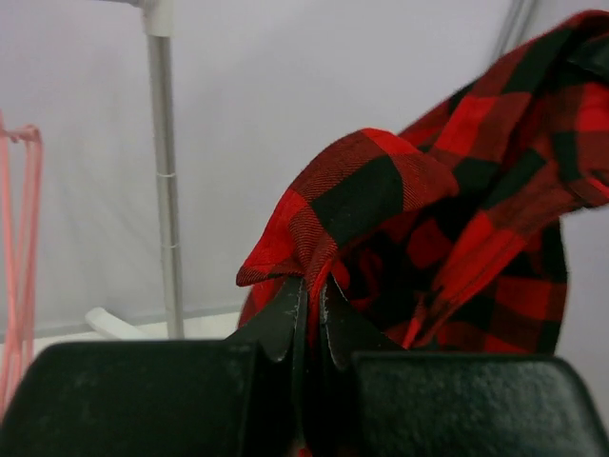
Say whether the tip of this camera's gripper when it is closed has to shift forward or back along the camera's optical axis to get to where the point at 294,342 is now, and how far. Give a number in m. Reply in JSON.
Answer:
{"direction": "back", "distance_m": 0.071}

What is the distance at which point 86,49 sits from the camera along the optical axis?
45.5 cm

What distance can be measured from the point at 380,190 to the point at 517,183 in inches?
3.02

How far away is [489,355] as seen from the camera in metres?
0.03

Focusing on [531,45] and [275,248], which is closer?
[275,248]

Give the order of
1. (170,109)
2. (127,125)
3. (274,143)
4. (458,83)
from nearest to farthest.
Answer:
(170,109), (127,125), (274,143), (458,83)

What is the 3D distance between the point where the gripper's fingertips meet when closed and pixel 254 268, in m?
0.02

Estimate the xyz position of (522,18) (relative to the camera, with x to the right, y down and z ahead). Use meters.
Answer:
(0.363, -0.358, 0.624)

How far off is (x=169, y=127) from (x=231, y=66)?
0.650ft

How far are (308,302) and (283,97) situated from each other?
524mm

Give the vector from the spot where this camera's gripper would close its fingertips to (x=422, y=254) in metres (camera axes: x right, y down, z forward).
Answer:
(0.056, -0.006, 0.040)

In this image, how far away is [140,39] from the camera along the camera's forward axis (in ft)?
1.54

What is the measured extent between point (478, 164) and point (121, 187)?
52.8 cm

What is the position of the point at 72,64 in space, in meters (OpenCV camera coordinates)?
(-0.294, -0.205, 0.457)

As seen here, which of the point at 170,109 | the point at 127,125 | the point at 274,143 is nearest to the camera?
the point at 170,109

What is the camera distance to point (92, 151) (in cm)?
52.0

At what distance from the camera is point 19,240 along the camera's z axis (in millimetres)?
539

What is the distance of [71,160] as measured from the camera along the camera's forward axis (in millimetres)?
515

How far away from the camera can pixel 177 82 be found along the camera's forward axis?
51.2 cm

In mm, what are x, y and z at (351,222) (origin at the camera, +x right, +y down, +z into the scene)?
(15, -2, 132)

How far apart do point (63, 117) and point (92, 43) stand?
0.10 metres

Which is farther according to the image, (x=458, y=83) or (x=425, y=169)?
(x=458, y=83)

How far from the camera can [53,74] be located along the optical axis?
45.6 centimetres

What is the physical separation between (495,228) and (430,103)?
0.59m

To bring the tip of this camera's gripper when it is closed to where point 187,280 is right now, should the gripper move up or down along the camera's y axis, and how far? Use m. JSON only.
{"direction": "down", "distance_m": 0.077}

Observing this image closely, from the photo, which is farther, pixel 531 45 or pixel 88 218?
pixel 88 218

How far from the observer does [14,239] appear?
53.9 centimetres
